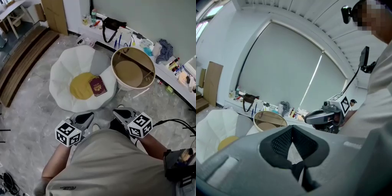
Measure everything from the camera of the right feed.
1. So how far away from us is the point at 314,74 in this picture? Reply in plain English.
From the lens, the point at 314,74 is about 156.6 centimetres away.
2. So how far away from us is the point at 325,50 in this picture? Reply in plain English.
From the lens, the point at 325,50 is about 141.3 centimetres away.
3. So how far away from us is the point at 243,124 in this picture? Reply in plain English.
From the lens, the point at 243,124 is about 65.6 centimetres away.
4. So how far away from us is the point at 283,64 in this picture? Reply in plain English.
From the lens, the point at 283,64 is about 128.2 centimetres away.
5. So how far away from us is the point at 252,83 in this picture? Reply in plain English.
From the lens, the point at 252,83 is about 119.5 centimetres away.
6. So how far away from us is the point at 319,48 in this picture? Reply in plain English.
From the lens, the point at 319,48 is about 139.9 centimetres away.
